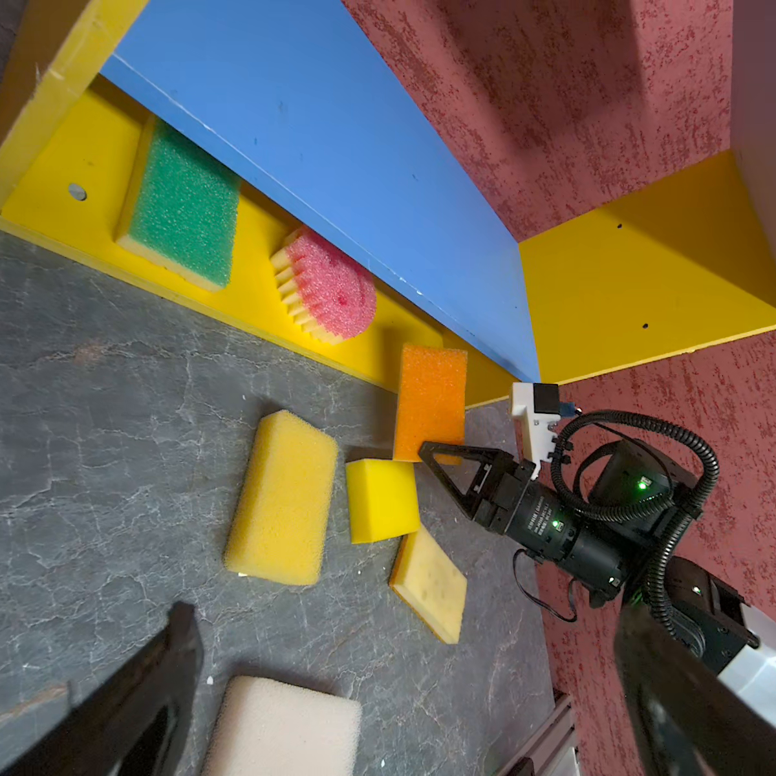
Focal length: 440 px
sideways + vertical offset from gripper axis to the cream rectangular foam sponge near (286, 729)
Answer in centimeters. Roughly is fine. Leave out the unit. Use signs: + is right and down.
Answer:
[-8, 23]
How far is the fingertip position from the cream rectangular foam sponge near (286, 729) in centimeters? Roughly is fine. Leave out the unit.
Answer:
26
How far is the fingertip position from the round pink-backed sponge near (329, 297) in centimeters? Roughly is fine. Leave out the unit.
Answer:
33
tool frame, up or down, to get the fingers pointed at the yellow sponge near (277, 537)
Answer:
down
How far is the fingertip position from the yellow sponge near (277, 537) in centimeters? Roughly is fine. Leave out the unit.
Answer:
24
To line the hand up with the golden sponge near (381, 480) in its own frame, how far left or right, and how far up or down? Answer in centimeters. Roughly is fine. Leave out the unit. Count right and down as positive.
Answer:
[-2, 18]
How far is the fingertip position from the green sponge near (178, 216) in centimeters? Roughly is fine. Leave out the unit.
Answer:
30
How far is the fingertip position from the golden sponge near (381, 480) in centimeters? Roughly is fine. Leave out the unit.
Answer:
34
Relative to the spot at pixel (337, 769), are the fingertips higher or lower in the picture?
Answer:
higher
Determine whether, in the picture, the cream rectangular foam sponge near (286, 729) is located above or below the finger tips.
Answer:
below
